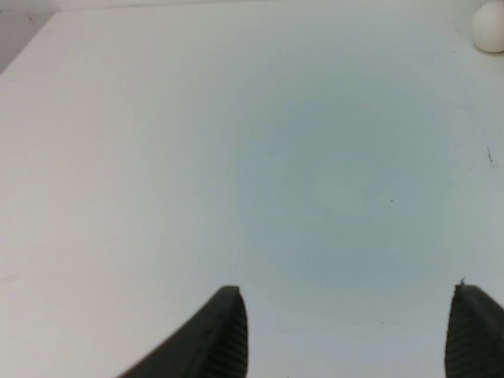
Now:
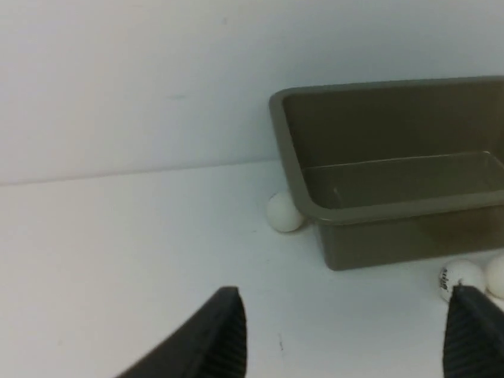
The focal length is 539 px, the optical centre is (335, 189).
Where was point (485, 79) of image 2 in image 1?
out of view
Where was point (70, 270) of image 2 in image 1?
[259, 75]
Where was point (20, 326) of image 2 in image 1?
[211, 117]
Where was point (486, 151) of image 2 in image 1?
out of view
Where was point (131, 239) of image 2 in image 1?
[320, 53]
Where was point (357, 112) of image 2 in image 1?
out of view
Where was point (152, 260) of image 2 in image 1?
[342, 72]
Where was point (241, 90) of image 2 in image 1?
out of view
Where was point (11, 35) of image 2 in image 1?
out of view
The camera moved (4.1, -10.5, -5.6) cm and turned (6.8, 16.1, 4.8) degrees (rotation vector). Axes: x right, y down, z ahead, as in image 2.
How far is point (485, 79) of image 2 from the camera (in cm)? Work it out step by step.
In image 1: out of view, so can't triangulate
Estimated depth ≈ 63.0 cm
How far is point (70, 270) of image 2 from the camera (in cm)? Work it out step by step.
In image 1: (259, 75)
Lens distortion: small
With the camera's turn undone = (259, 75) rotated by (-6.8, -16.1, -4.8) degrees = (89, 148)
Disparity in y = 148 − 270 = -122 px
Pixels from centre = 148 − 189 = -41 px
Depth = (focal length × move down − pixels from centre × move ahead) ÷ disparity = (539 × (-10.5) − (-41) × (-5.6)) ÷ (-122) = (-5659.5 − 229.6) ÷ (-122) = -5889.1 ÷ (-122) = 48.3 cm
